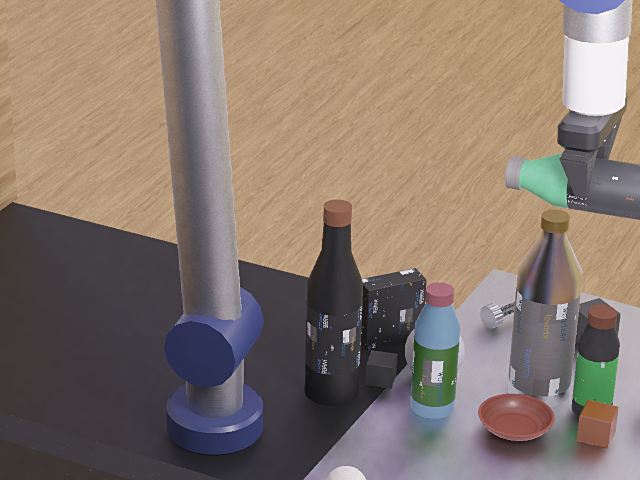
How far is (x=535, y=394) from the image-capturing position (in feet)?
6.480

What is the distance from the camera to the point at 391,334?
2.083m

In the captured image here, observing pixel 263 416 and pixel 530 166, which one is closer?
pixel 530 166

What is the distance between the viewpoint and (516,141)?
4.738 metres

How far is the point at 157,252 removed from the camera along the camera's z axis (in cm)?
226.8

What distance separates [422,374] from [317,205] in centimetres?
247.0

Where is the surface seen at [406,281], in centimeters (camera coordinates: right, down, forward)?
(9.8, 4.7, 206.0)

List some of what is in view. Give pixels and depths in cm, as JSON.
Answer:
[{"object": "bottle", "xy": [546, 315], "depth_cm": 192.6}, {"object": "box", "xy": [391, 307], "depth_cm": 206.4}]

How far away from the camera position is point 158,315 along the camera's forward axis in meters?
2.135

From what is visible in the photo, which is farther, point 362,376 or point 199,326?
point 362,376

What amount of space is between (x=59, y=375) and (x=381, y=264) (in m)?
2.175

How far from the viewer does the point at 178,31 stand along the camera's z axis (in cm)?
169.1

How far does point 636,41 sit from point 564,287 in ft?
11.732

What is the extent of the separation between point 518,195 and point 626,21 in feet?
9.544

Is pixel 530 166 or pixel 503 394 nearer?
pixel 530 166

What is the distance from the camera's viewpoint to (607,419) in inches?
75.00

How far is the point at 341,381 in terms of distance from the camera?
1963mm

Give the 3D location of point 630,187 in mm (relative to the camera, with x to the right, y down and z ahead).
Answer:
(278, -47, 1620)
